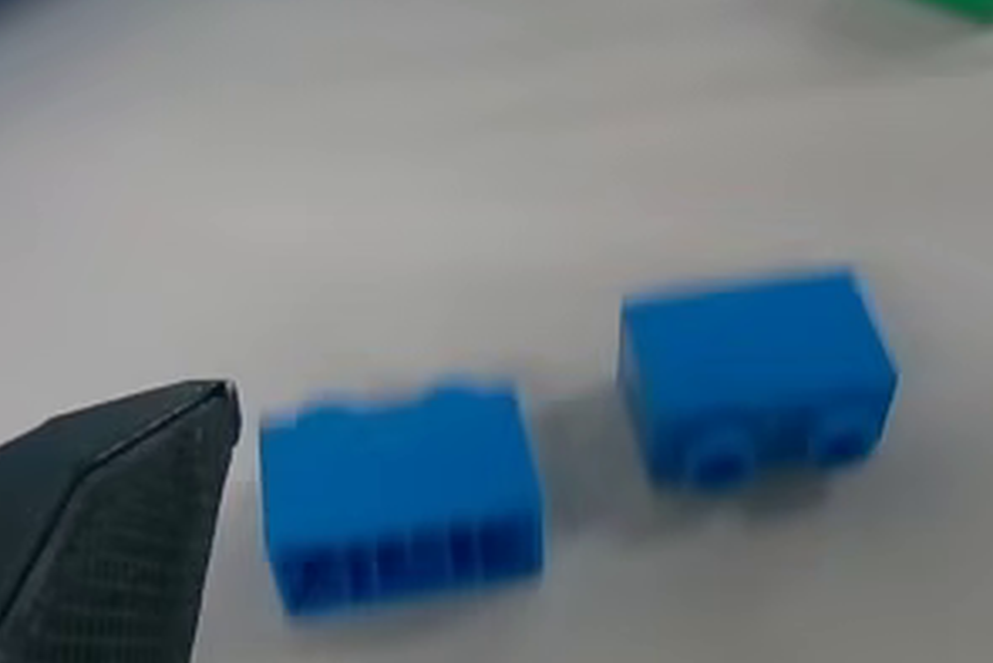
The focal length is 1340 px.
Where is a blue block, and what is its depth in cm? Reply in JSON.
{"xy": [745, 378], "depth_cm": 16.4}
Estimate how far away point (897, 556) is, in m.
0.165
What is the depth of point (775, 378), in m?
0.164
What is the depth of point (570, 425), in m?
0.179
